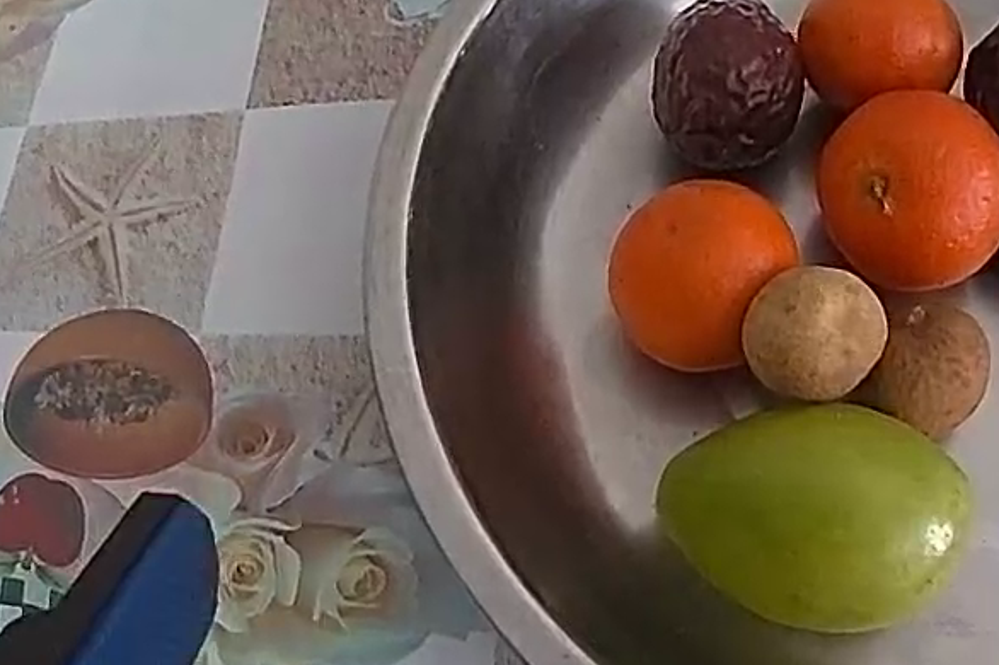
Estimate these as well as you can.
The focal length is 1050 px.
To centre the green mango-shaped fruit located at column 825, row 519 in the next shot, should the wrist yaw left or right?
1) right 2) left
1)
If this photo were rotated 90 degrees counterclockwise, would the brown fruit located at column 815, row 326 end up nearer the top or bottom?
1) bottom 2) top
2)
